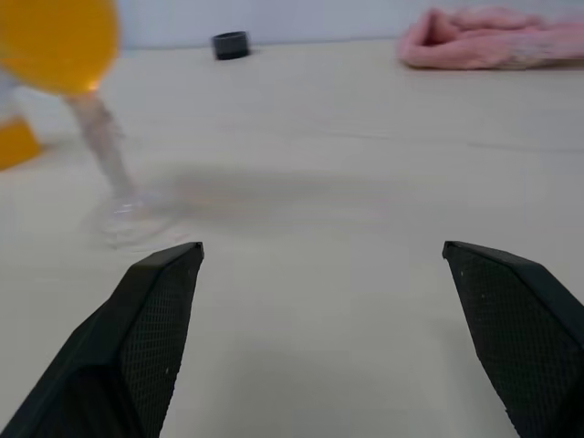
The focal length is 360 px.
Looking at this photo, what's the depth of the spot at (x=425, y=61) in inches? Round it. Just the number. 16
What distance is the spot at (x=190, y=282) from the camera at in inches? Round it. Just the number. 4
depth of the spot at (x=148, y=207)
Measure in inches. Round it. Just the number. 10
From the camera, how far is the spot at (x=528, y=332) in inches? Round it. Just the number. 3
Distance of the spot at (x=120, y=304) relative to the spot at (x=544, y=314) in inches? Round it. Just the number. 3
